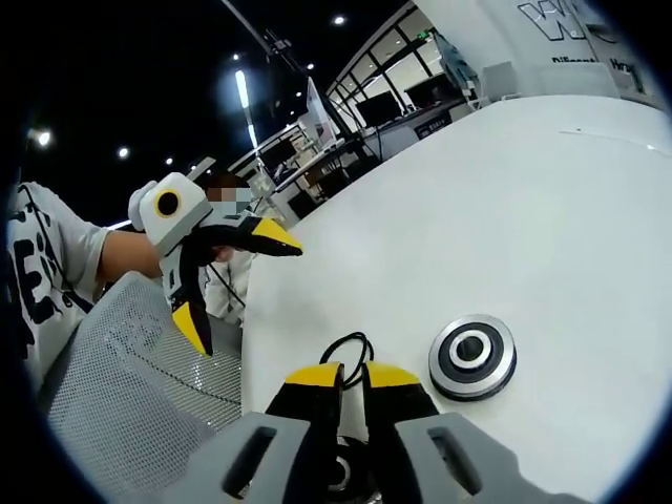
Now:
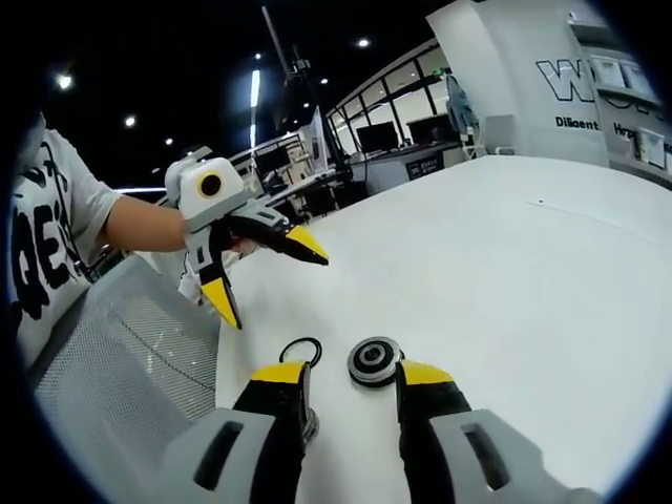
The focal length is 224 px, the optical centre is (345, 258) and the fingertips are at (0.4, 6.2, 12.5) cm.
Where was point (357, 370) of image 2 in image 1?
[445, 376]
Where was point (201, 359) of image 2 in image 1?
[223, 375]
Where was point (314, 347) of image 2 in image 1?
[361, 344]
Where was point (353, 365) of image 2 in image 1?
[439, 370]
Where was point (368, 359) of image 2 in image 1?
[465, 359]
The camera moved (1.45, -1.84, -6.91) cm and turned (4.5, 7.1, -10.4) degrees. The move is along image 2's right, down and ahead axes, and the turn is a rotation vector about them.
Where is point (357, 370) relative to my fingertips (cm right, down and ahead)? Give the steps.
Same point in image 1: (445, 376)
Lens distortion: too large to triangulate
Estimated depth ≈ 15.2 cm
Right of the camera ≈ 0.9 cm
Down from the camera ≈ 8.3 cm
Offset = (right, down, depth) - fingertips = (0.9, 8.3, 15.2) - (0.4, 6.2, 12.5) = (0.5, 2.1, 2.7) cm
Would the fingertips close on that exact spot? no
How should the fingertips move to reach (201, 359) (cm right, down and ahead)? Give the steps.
Same point in image 1: (223, 375)
Lens distortion: too large to triangulate
Estimated depth ≈ 23.0 cm
Right of the camera ≈ -19.4 cm
Down from the camera ≈ 13.5 cm
Offset = (right, down, depth) - fingertips = (-19.4, 13.5, 23.0) - (0.4, 6.2, 12.5) = (-19.8, 7.3, 10.5) cm
Would the fingertips close on that exact spot? no
